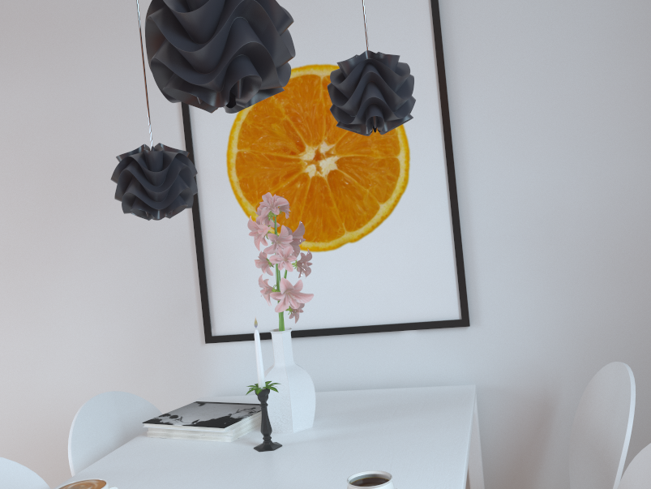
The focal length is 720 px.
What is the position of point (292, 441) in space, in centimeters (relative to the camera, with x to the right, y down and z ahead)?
(-8, 45, 164)

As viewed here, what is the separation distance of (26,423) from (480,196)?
164 centimetres

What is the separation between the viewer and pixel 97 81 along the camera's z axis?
227 cm

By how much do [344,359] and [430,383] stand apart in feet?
0.86

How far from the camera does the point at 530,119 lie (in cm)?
197

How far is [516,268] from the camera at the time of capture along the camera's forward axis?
2.00 m

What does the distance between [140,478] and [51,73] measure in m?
1.41

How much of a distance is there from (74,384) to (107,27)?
3.76ft

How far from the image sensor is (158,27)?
4.64 ft

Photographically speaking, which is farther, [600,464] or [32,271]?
[32,271]

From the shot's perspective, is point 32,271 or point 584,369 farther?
point 32,271

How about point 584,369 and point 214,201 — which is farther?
point 214,201

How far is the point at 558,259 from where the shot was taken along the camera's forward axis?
197cm

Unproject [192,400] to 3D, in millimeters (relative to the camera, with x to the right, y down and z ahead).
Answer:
(-413, 483, 2244)

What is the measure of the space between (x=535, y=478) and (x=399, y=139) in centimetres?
102

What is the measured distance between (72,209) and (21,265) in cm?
26

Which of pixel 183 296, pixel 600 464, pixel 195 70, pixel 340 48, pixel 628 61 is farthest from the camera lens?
pixel 183 296

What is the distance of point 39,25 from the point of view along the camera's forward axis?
231 cm

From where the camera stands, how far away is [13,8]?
2.33 m

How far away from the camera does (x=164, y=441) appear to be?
1.75 m

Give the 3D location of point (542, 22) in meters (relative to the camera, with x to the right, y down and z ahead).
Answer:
(0.60, -0.61, 1.95)

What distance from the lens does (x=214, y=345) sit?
2.22 m

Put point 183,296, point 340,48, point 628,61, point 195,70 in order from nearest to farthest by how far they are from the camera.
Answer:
point 195,70
point 628,61
point 340,48
point 183,296
